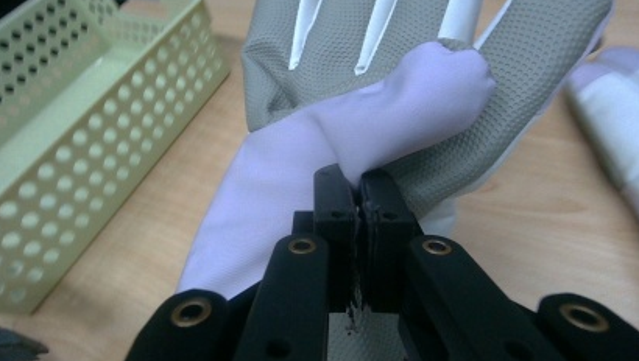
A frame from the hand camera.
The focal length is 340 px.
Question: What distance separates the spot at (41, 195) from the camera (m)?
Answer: 0.218 meters.

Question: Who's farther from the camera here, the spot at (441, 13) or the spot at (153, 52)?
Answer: The spot at (153, 52).

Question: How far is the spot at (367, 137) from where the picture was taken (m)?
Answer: 0.093 meters.

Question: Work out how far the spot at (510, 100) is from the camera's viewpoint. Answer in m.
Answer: 0.095 meters.

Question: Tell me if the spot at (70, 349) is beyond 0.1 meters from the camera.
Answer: Yes.

